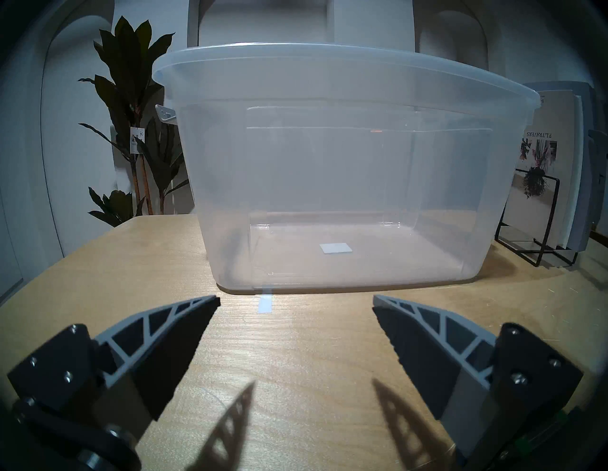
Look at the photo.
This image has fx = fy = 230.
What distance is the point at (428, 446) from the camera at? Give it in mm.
104 mm
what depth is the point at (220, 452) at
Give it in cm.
10.6 cm
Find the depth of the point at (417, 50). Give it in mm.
1332 mm
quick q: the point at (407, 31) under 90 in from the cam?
yes
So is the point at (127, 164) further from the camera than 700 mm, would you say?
yes
